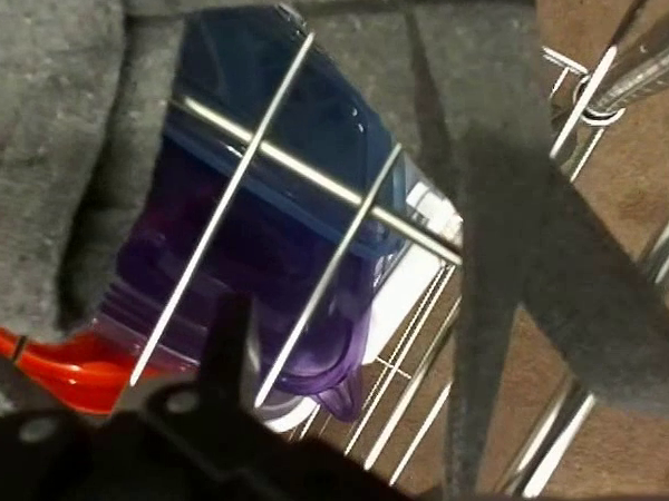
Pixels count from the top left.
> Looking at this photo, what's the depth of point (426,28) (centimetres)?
16.0 cm
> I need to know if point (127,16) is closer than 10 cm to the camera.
no
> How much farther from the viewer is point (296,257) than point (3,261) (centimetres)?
19.9 cm
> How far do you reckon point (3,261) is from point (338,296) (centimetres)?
21.8 cm
